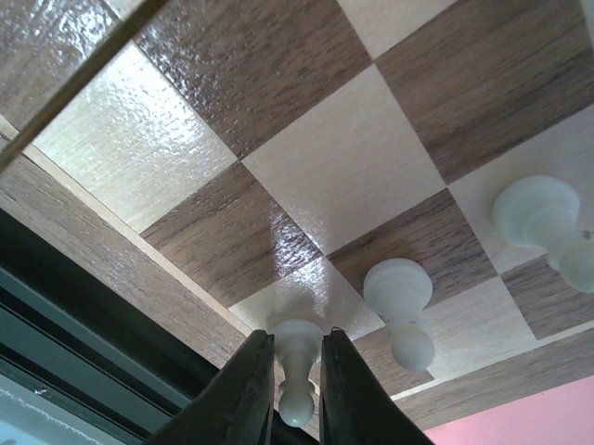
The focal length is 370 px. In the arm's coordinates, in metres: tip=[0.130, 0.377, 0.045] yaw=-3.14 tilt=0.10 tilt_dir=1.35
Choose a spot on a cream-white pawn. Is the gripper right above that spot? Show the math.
Cream-white pawn: pixel (297, 372)
Spot straight below the gripper: (301, 350)
Error right in the image ≈ -0.001 m
Error up in the image ≈ 0.001 m
Image right, in the arm's axes = (cos(yaw), sin(yaw)) = (cos(-3.14), sin(-3.14)) = (-1.000, -0.002)
Image up, in the arm's axes = (-sin(yaw), cos(yaw)) = (0.002, -1.000)
Move = error right × image right + error up × image up = -0.001 × (-1.000, -0.002) + 0.001 × (0.002, -1.000) = (0.001, -0.001) m
Target = tip + move = (0.130, 0.377) + (0.001, -0.001) = (0.131, 0.376) m
Distance to move = √(0.001² + (-0.001)²) = 0.001 m
Lined up (within 0.02 m)? 0.001 < 0.02, so yes
